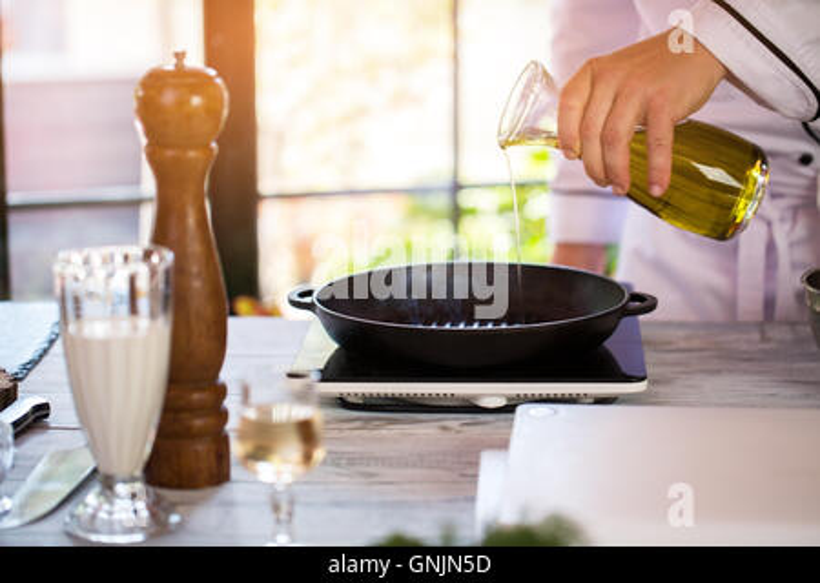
<question>How long is the olive oil in bottle at (x=697, y=163), as best you can tell? Answer in a sentence.</question>
<answer>The estimated length of the olive oil in bottle at (x=697, y=163) is 0.24 m.</answer>
<question>Which has the larger depth value, the olive oil in bottle at (x=697, y=163) or the wooden pepper grinder at (x=197, y=272)? Answer in a sentence.</question>
<answer>Of the olive oil in bottle at (x=697, y=163) and the wooden pepper grinder at (x=197, y=272), the more remote from the camera is the olive oil in bottle.</answer>
<question>The wooden pepper grinder at (x=197, y=272) — real length? Answer in a sentence.</question>
<answer>At full length, the wooden pepper grinder at (x=197, y=272) measures close to 0.32 m.</answer>
